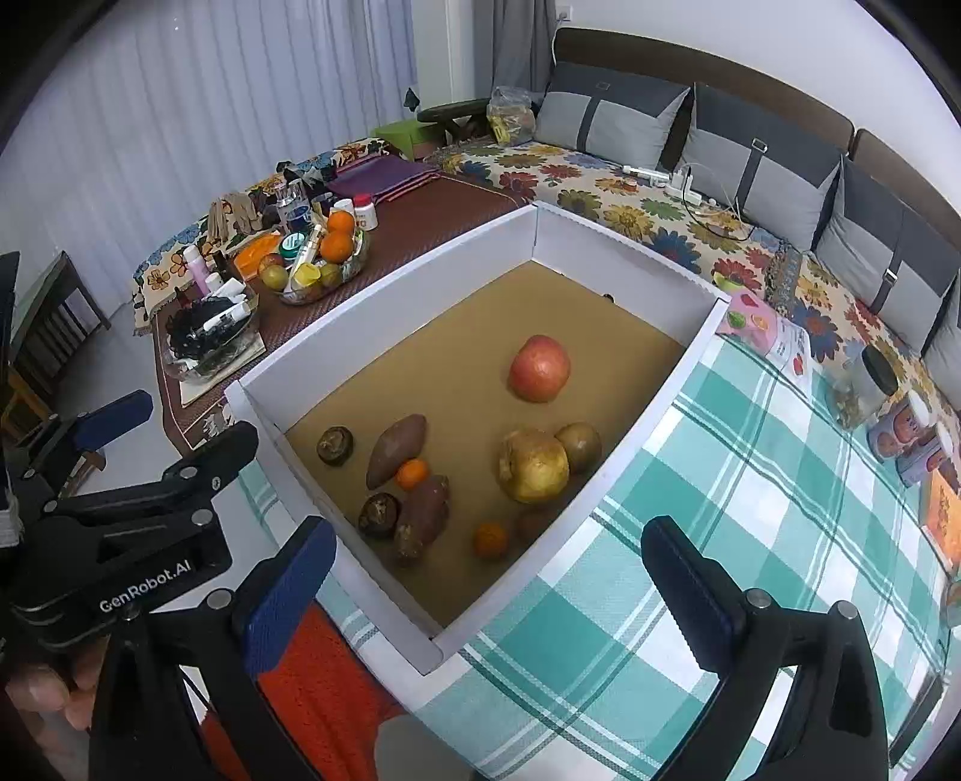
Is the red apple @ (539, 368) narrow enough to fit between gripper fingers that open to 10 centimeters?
yes
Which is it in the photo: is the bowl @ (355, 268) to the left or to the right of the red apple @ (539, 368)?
left
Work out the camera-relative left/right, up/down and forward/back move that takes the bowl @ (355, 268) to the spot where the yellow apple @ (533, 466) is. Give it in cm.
right by 29.8 / down by 33.1 / back by 35.8
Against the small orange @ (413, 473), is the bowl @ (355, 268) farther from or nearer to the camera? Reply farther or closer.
farther
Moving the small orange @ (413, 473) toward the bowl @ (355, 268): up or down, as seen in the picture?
up
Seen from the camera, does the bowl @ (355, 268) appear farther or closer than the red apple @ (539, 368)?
farther
